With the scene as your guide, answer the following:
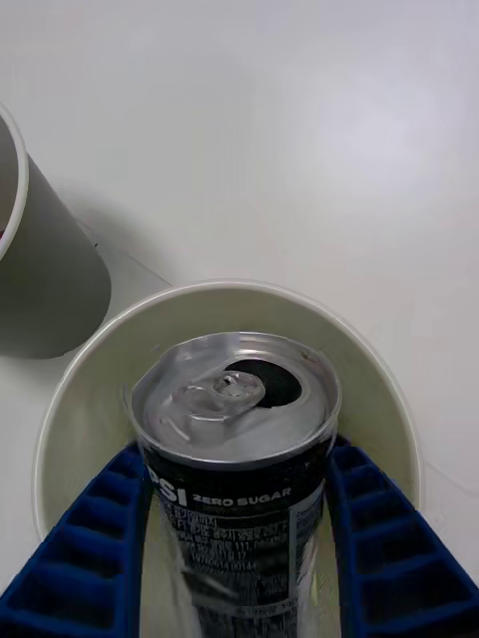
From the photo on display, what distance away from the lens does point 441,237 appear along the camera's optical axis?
465mm

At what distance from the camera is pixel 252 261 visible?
47.6 centimetres

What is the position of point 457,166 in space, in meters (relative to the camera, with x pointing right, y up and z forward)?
(0.278, 0.194, 0.485)

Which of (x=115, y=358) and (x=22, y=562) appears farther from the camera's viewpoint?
(x=22, y=562)

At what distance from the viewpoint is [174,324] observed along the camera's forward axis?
266mm

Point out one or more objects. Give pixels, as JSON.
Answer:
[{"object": "can", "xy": [234, 439]}]

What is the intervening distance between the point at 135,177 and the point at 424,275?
1.253 ft

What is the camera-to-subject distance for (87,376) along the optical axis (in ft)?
0.779

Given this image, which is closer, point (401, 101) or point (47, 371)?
point (47, 371)

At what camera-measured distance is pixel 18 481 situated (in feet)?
1.398

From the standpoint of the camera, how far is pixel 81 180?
1.685 ft

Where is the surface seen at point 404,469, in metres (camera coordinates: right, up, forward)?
(0.092, -0.080, 0.212)

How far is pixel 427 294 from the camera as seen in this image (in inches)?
17.80

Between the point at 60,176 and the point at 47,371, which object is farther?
the point at 60,176

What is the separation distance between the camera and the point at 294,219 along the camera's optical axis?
0.484 metres

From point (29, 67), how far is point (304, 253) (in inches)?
19.04

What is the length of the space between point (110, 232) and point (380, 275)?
33.6 cm

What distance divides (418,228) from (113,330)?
0.395 metres
